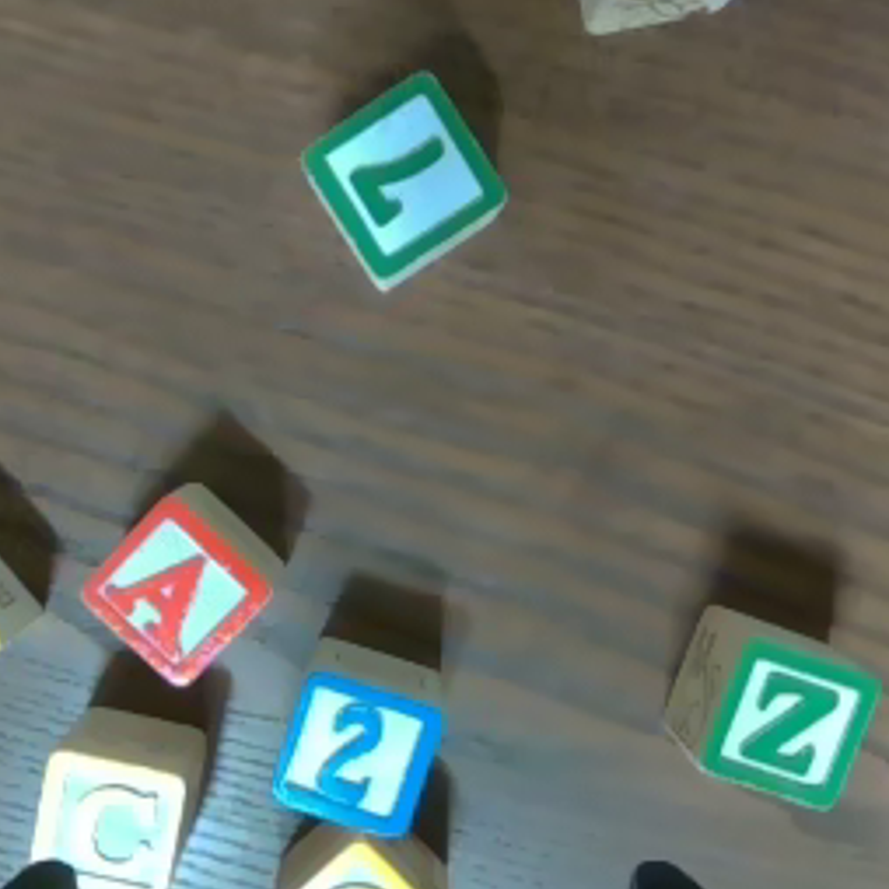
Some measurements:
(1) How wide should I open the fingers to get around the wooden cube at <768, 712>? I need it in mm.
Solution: 38 millimeters
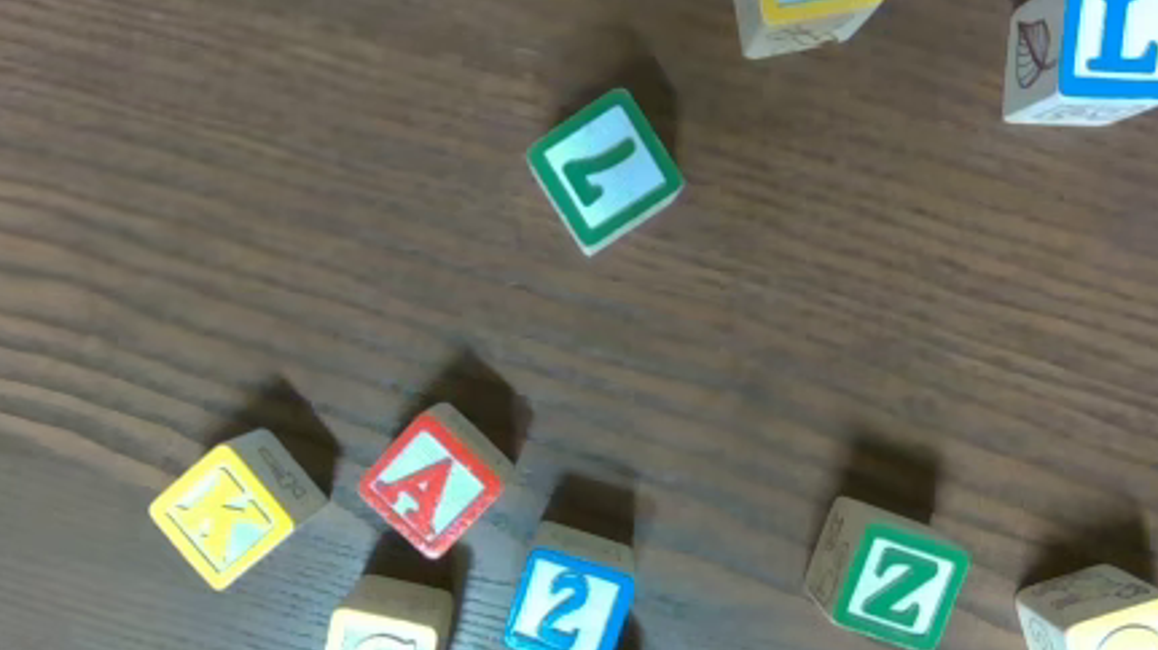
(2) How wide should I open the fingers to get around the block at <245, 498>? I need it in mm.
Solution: 38 millimeters
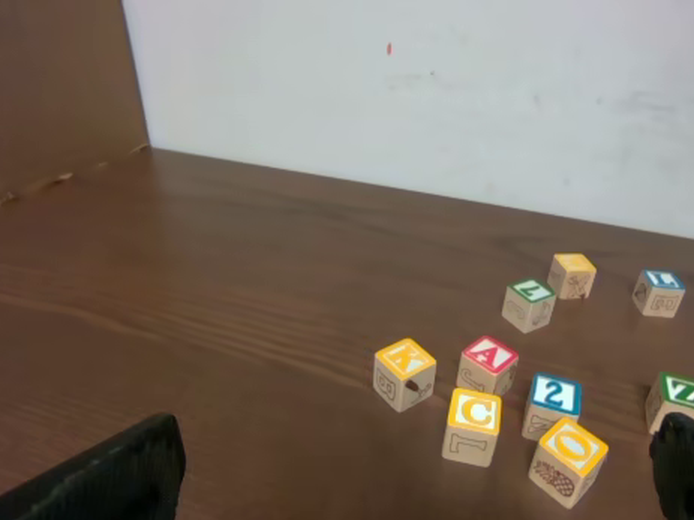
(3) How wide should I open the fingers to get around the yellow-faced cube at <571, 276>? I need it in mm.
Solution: 40 millimeters
